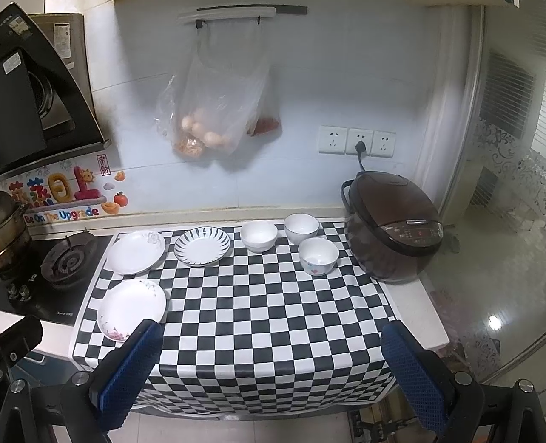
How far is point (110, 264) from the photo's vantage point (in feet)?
2.406

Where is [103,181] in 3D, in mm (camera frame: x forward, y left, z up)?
(812, 617, 161)

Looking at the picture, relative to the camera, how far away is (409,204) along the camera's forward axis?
639mm

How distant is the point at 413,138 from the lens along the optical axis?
2.593 ft

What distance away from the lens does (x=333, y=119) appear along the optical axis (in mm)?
754

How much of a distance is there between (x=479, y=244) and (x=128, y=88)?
1.182m

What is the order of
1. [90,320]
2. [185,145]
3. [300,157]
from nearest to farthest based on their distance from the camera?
[90,320] < [185,145] < [300,157]

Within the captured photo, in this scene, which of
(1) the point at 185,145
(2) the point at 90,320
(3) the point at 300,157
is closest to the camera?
(2) the point at 90,320

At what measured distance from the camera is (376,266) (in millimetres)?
663

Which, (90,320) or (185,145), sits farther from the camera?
(185,145)

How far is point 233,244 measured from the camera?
0.840 metres

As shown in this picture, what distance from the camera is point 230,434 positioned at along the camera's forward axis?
0.905 meters

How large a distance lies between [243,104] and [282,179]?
1.028 ft

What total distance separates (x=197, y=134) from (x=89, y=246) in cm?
53.9

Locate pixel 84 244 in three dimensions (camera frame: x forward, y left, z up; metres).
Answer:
(0.772, 0.682, -0.065)

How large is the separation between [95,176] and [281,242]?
0.720 meters

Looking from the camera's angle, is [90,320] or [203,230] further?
[203,230]

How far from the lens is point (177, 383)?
0.505 m

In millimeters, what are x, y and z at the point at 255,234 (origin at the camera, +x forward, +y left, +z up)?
(813, 55, -39)

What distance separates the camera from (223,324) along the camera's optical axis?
595mm

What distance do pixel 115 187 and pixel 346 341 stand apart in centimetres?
90.3

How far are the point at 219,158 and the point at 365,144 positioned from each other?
18.79 inches

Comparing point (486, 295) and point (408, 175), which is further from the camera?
point (408, 175)
